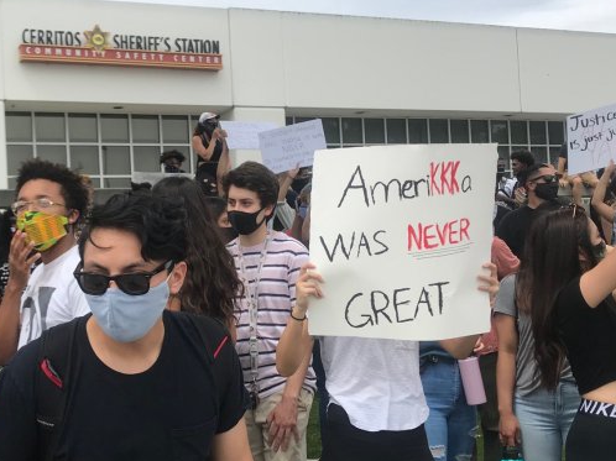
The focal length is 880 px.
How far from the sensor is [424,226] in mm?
3121

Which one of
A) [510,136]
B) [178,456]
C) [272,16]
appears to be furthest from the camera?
[510,136]

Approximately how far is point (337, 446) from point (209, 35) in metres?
19.2

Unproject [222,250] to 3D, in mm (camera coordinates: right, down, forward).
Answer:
(-397, 92, 4050)

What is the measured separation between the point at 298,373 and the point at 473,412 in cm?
165

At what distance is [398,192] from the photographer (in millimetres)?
3077

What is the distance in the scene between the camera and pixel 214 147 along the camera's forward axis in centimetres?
695

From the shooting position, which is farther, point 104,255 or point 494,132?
point 494,132

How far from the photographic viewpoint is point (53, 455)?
2.09m

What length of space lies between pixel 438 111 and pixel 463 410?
2027 cm

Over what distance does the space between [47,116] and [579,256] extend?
736 inches

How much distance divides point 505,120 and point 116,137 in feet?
38.2

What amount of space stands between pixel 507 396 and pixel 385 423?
51.3 inches

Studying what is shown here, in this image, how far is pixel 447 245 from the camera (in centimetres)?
315

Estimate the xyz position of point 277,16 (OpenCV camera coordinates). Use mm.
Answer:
(-775, -5375, 22332)

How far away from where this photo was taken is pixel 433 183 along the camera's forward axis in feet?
10.3

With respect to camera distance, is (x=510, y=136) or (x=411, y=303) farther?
(x=510, y=136)

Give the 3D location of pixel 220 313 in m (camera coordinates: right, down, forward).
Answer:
(-0.40, 0.38, 4.02)

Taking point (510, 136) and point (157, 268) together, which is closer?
point (157, 268)

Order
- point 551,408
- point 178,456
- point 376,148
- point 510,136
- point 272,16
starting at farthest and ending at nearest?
point 510,136
point 272,16
point 551,408
point 376,148
point 178,456

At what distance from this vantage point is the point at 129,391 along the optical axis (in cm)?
215

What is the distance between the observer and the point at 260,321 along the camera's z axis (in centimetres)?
427

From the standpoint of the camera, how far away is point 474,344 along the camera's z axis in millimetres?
3650
